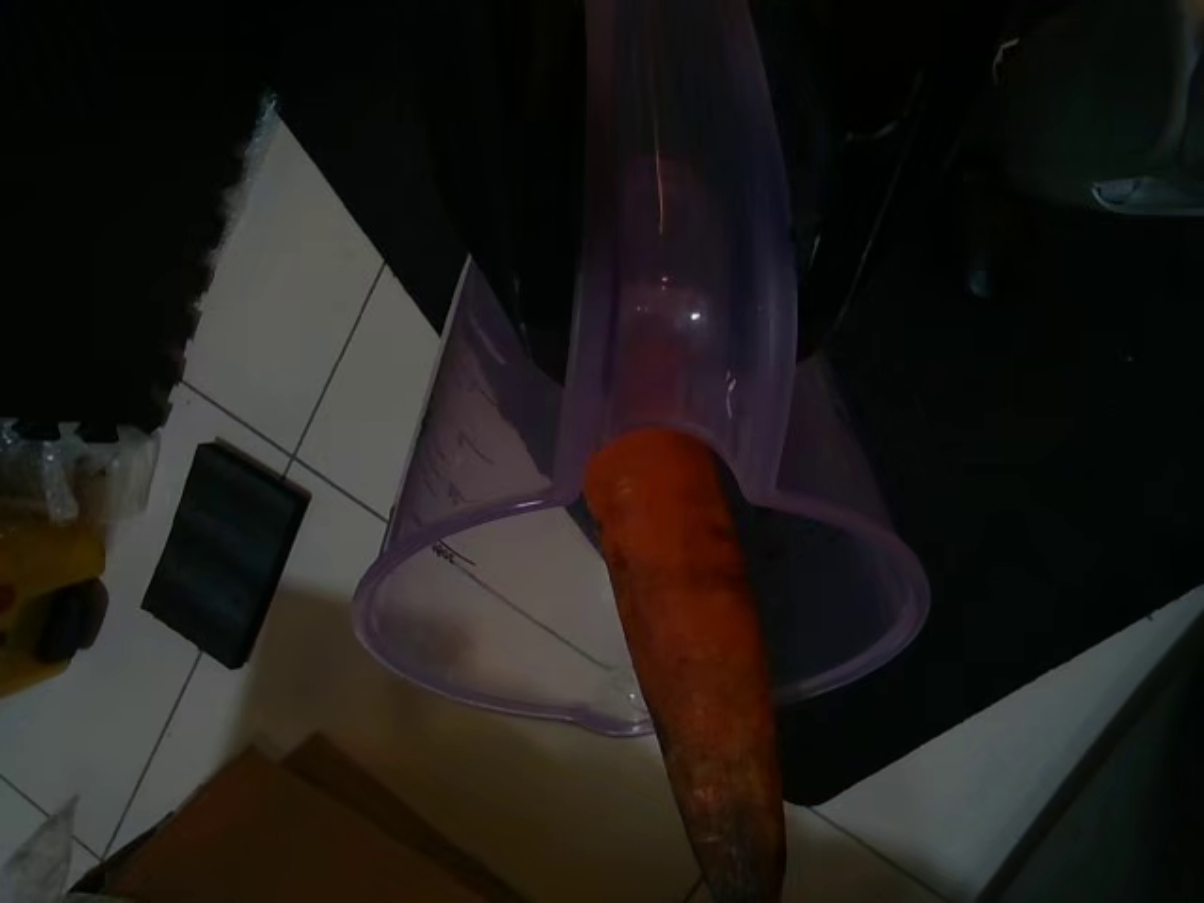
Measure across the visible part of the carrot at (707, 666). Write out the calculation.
Actual span: about 1.8 cm
Edge pixels: (640, 685), (765, 650)
Span in the image = sqrt((765 - 640)^2 + (685 - 650)^2) = 130 px
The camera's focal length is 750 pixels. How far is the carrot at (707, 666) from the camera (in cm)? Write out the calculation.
Depth = focal length * actual span / span in the image = 750 * 1.8 / 130 = 10.4 cm
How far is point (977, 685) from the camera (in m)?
0.670
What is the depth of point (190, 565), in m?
0.862
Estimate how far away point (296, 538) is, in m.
0.852
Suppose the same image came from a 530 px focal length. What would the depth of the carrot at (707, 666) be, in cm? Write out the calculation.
Depth = focal length * actual span / span in the image = 530 * 1.8 / 130 = 7.3 cm
